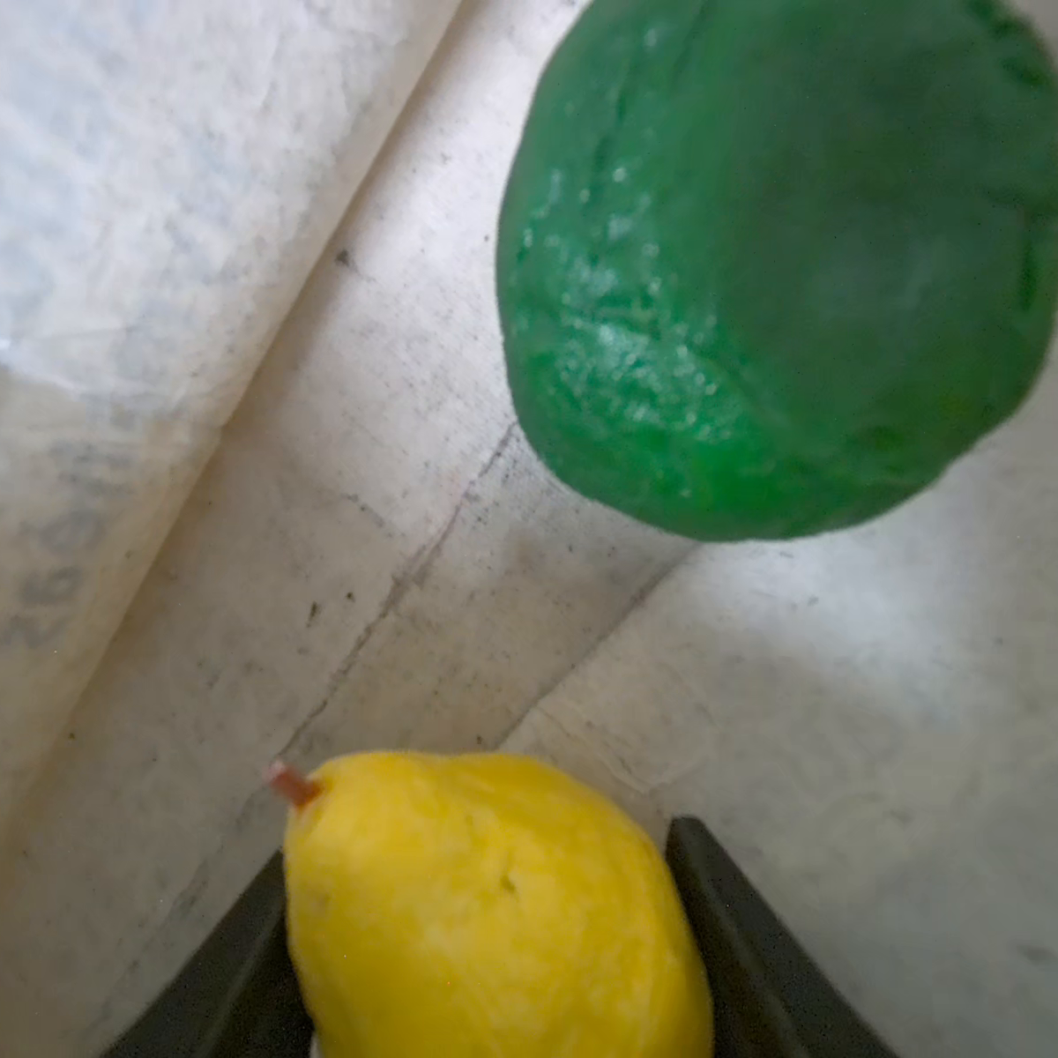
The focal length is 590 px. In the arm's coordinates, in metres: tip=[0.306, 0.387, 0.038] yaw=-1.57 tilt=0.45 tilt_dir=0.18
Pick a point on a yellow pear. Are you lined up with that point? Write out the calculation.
Yellow pear: at (459, 935)
Spot straight below the gripper: (494, 852)
Offset right in the picture ≈ -0.001 m
Offset up in the picture ≈ 0.010 m, ignoring height (the point only appears below the landing spot because of the viewpoint)
Picture right, in the arm's axes = (cos(yaw), sin(yaw)) = (cos(-1.57), sin(-1.57)) = (0.001, -1.000)
Picture up, in the arm's axes = (-sin(yaw), cos(yaw)) = (1.000, 0.001)
Move = offset right × picture right + offset up × picture up = -0.001 × (0.001, -1.000) + 0.010 × (1.000, 0.001) = (0.010, 0.001) m
Target = tip + move = (0.306, 0.387) + (0.010, 0.001) = (0.316, 0.388) m
Distance to move = √(0.010² + 0.001²) = 0.010 m
Lined up (within 0.02 m)? 0.010 < 0.02, so yes
